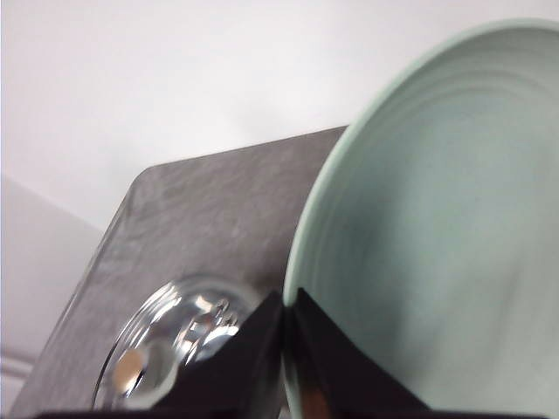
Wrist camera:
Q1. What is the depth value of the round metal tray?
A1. 16.5 inches

